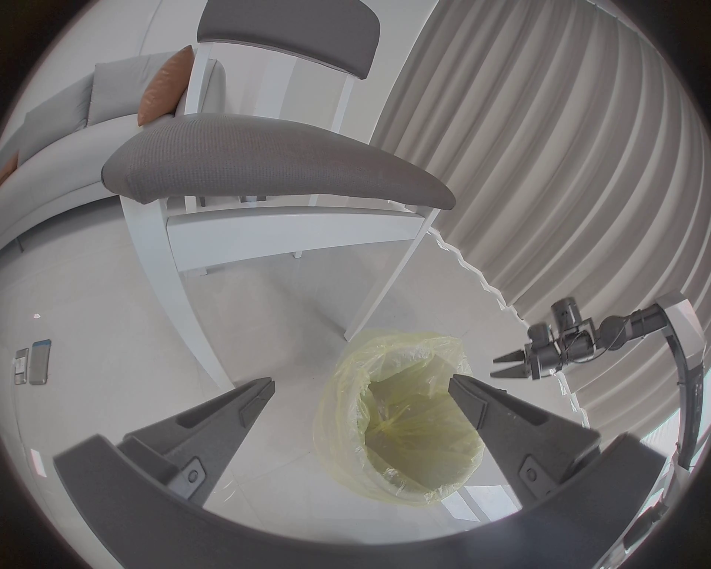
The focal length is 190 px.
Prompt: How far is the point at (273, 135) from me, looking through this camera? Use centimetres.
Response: Looks like 9.4 cm.

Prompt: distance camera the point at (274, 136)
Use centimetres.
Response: 9.4 cm from the camera.

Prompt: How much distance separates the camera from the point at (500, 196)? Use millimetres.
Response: Estimated at 1003 mm.

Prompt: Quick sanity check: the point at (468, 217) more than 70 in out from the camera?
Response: no

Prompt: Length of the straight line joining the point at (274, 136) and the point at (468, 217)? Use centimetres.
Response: Estimated: 142.9 cm.

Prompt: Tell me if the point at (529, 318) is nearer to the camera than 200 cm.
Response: yes

